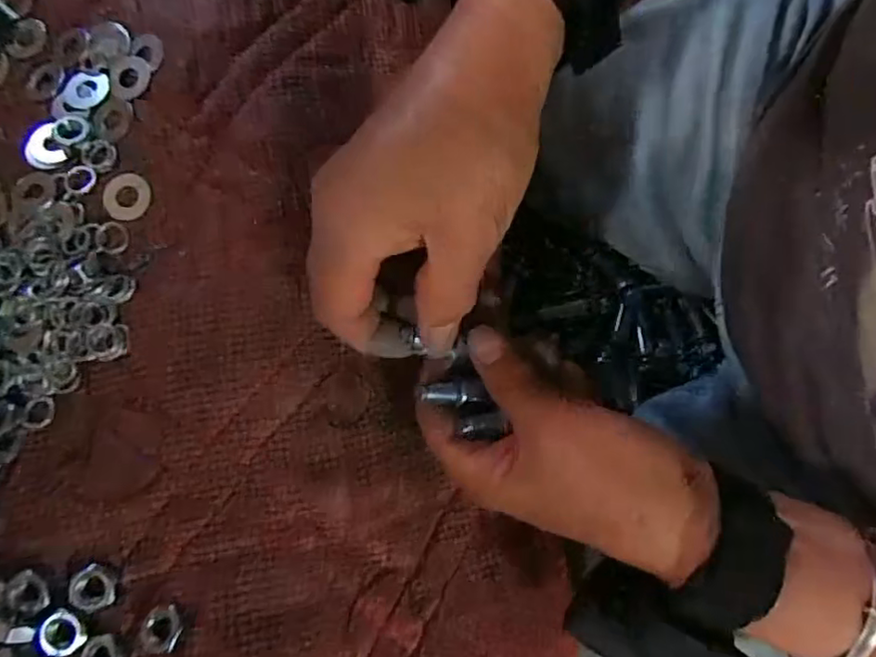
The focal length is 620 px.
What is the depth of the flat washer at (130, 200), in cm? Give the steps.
Opposite edges: (102, 197), (152, 197)
Physical size ≈ 2.3 cm
Apparent size = 152 − 102 = 50 px
Depth = focal length × physical size ÷ apparent size = 620 × 2.3 ÷ 50 = 28.5 cm
